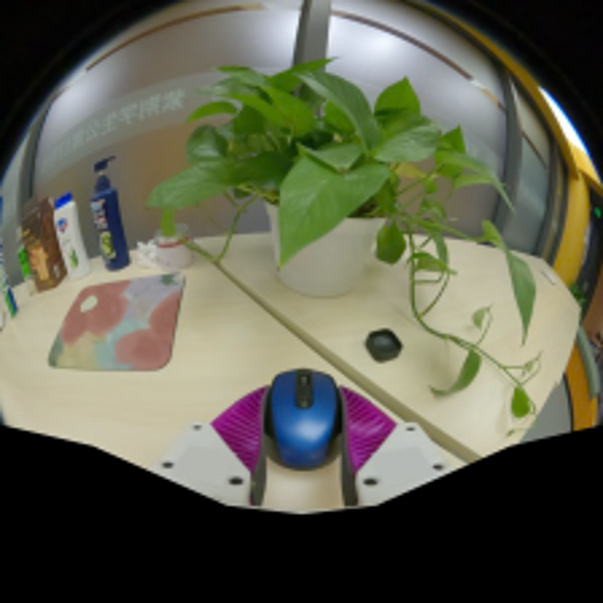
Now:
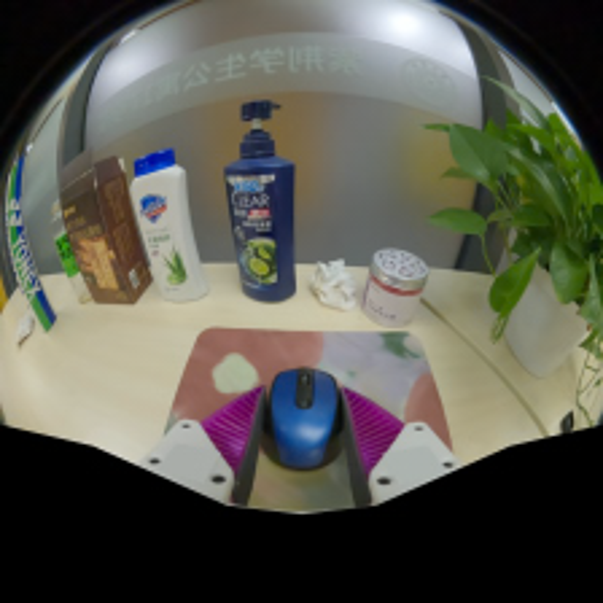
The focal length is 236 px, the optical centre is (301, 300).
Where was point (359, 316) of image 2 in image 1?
[156, 268]
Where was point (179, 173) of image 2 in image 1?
[72, 205]
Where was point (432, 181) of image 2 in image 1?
hidden
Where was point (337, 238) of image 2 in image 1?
hidden
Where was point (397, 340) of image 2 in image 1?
[169, 277]
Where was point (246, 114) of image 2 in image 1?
[96, 167]
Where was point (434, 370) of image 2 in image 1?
[187, 291]
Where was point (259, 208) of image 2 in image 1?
[101, 217]
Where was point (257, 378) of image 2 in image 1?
[96, 303]
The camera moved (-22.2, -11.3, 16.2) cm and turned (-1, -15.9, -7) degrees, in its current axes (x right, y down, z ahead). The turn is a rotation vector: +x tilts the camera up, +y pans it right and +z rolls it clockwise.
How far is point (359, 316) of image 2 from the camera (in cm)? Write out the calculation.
Match in image 1: (156, 268)
Lens distortion: too large to triangulate
Estimated depth ≈ 28.4 cm
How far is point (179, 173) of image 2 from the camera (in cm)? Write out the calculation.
Match in image 1: (72, 205)
Lens distortion: too large to triangulate
Estimated depth ≈ 20.6 cm
